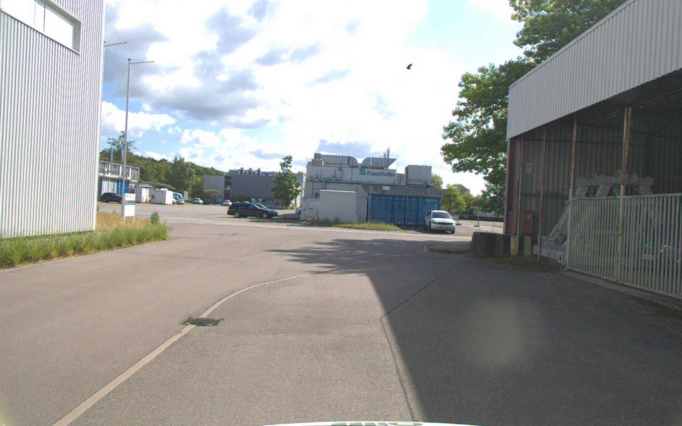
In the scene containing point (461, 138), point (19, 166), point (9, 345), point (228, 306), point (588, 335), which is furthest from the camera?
point (461, 138)

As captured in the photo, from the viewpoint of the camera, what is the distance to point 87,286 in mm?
9782

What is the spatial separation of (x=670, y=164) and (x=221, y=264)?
1579cm

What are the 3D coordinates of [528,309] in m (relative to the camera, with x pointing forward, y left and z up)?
(9.02, -2.86, -1.50)

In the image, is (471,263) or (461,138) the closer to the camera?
(471,263)

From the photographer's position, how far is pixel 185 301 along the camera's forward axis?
30.2ft

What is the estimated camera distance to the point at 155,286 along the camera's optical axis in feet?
34.1

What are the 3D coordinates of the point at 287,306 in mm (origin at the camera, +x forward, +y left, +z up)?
(9005, 920, -1446)

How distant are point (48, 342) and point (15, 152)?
1076cm

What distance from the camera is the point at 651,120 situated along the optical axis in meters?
20.0

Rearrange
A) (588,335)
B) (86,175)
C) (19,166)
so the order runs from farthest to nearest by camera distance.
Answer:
1. (86,175)
2. (19,166)
3. (588,335)

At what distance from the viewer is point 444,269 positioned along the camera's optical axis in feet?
48.4

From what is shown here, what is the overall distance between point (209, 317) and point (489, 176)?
21370mm

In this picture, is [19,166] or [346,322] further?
[19,166]

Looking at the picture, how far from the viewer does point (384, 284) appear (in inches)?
462

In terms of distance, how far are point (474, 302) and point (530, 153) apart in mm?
11855

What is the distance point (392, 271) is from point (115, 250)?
7523 millimetres

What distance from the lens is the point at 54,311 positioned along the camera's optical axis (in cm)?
772

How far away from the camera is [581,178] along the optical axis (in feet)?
59.3

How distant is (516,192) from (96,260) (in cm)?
1351

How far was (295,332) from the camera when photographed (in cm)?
723

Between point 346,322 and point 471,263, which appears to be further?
point 471,263

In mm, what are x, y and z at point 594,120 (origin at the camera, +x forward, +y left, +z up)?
(19984, -8654, 2945)
